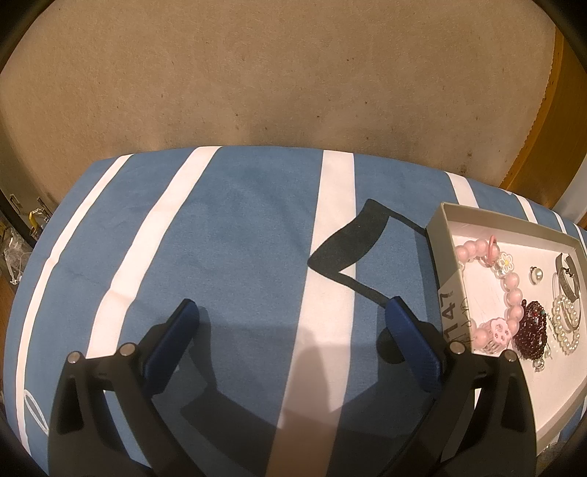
- hey which is further back, the shallow grey box at (446, 253) or the beige wall at (257, 73)
a) the shallow grey box
b) the beige wall
- b
- Point (429, 333) or point (266, 314), farther from camera?
a) point (429, 333)
b) point (266, 314)
- b
- Guess how far point (456, 150) is from the lens.
a) 6 centimetres
b) 11 centimetres
c) 20 centimetres
- c
- Given 4 centimetres, is point (465, 319) nearer the camera than that?
a) No
b) Yes
- a
- Roughly how far is the shallow grey box at (446, 253) from the beige wall at (257, 73) in the actual scene?
a) 205 centimetres
b) 47 centimetres
c) 23 centimetres
d) 98 centimetres
- c
